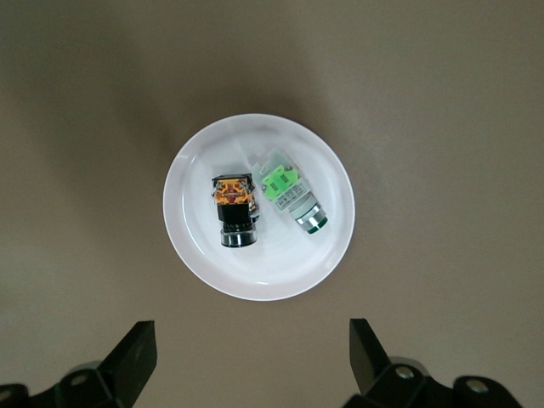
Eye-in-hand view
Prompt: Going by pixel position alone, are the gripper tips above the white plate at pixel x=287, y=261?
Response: no

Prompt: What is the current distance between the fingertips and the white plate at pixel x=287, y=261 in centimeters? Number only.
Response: 17.3

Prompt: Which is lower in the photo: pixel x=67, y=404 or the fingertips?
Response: pixel x=67, y=404

